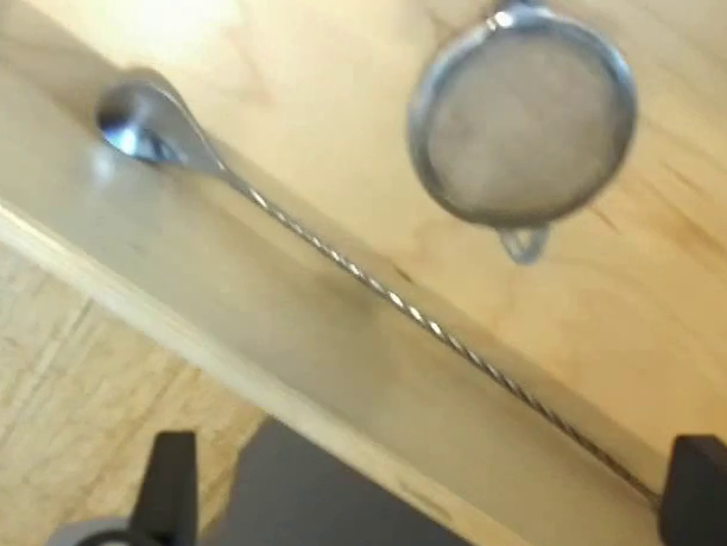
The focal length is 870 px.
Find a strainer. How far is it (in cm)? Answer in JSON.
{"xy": [524, 123], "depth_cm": 30.5}
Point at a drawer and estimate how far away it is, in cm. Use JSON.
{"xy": [212, 349], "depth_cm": 26.7}
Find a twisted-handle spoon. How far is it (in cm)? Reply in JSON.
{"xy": [377, 282], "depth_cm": 34.3}
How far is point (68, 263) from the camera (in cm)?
25.8
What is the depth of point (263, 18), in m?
0.30
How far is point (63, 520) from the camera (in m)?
1.26
